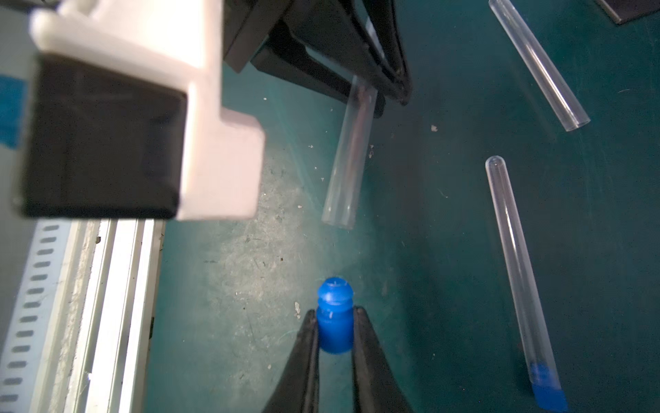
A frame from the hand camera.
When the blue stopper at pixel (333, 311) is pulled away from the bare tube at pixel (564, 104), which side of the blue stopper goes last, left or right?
right

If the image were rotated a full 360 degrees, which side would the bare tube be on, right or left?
right

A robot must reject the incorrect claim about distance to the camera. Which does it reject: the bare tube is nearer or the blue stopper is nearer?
the bare tube is nearer

